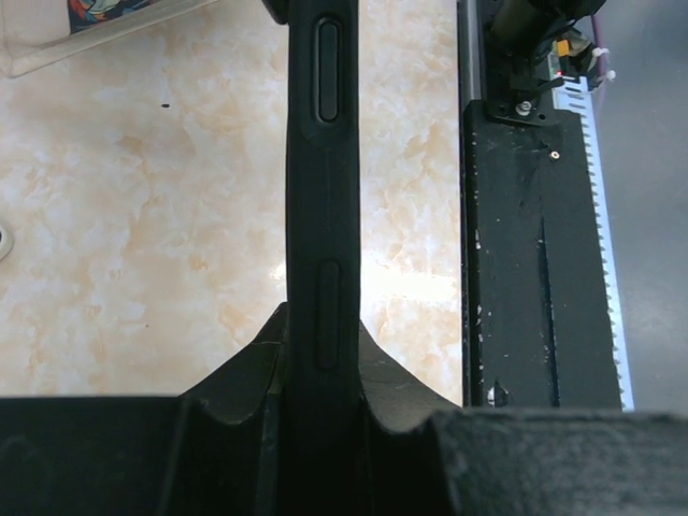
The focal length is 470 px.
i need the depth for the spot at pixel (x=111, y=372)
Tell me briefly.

0.301 meters from the camera.

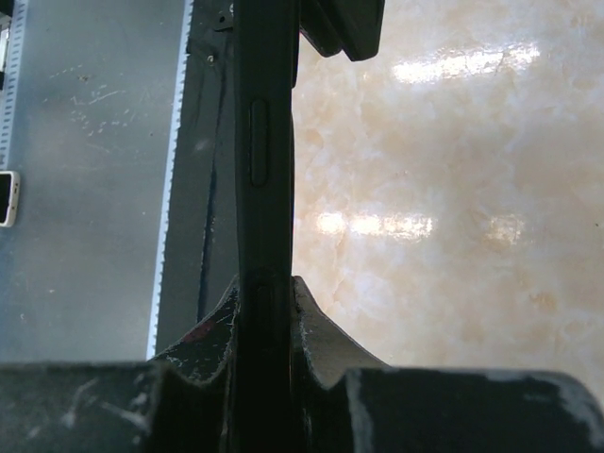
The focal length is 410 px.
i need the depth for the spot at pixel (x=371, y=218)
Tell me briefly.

0.329 meters from the camera.

